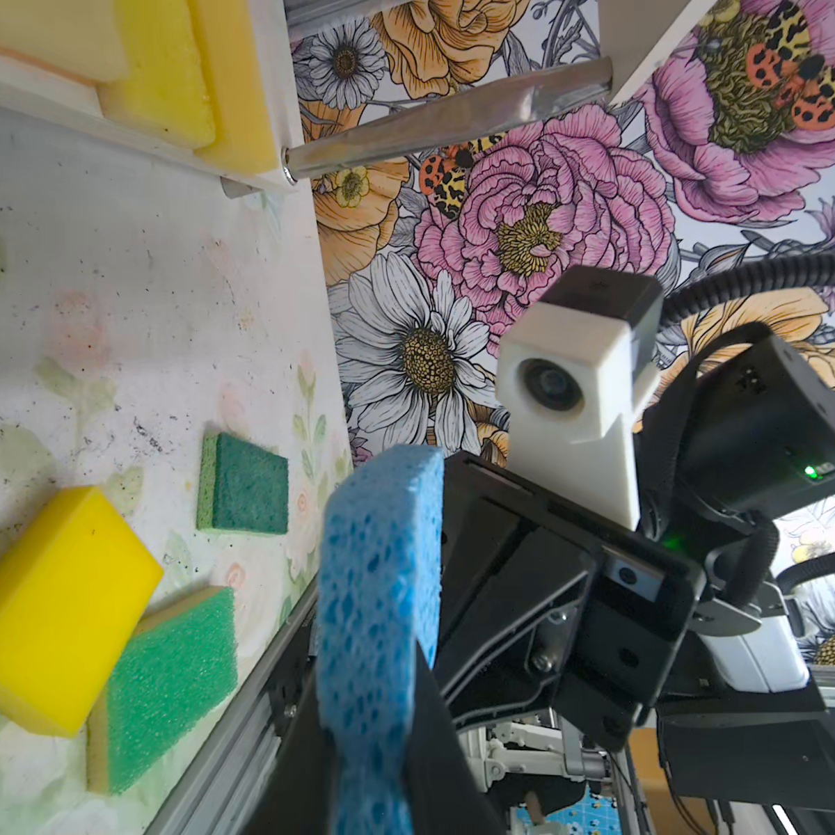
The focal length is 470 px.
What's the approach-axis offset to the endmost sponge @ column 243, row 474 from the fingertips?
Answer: 0.263 meters
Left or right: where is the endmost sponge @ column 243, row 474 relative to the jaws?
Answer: Left
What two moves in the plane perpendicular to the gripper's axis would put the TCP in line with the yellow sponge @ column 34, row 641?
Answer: 0.147 meters left and 0.089 meters down
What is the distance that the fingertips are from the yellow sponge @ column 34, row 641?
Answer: 0.187 meters
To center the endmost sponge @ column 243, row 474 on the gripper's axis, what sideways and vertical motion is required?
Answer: 0.110 meters left and 0.138 meters down
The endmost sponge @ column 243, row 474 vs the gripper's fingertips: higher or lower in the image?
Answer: Higher
